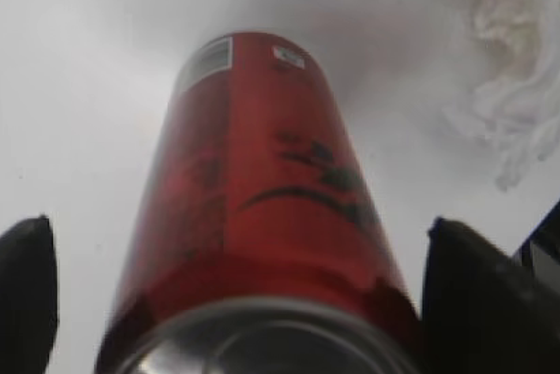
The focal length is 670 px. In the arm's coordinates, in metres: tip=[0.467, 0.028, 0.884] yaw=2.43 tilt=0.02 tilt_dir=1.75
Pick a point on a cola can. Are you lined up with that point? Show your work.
Cola can: pixel (258, 210)
Going straight down, the gripper lands at: (240, 276)
Gap right in the picture ~ 0.003 m
Gap up in the picture ~ 0.016 m
Picture right, in the arm's axes = (cos(yaw), sin(yaw)) = (cos(2.43), sin(2.43)) = (-0.757, 0.653)
Picture up, in the arm's axes = (-sin(yaw), cos(yaw)) = (-0.653, -0.757)
Move = gap right * picture right + gap up * picture up = 0.003 * (-0.757, 0.653) + 0.016 * (-0.653, -0.757) = (-0.013, -0.010) m
New position = tip + move = (0.467, 0.028) + (-0.013, -0.010) = (0.454, 0.018) m
Distance to move = sqrt((-0.013)**2 + (-0.010)**2) = 0.016 m
Lined up (within 0.02 m)? 0.016 < 0.02, so yes
